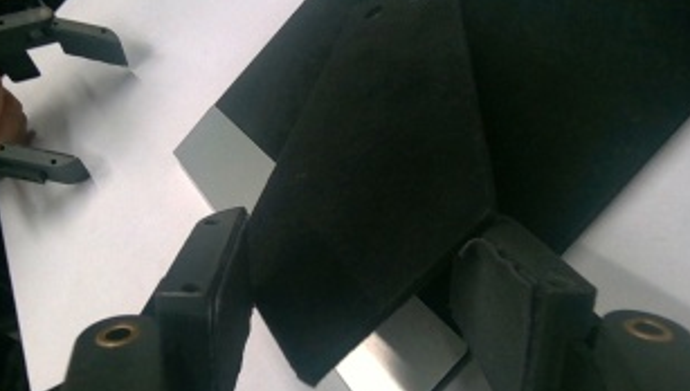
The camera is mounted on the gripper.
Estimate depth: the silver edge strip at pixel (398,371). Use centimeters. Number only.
12.4

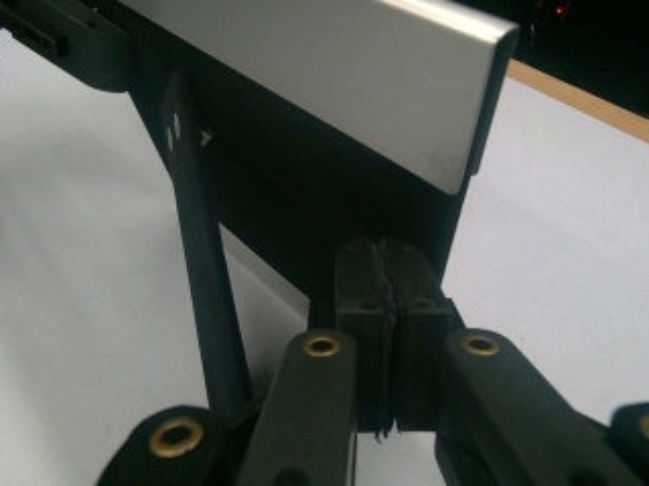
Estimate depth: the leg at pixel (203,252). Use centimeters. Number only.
10.5

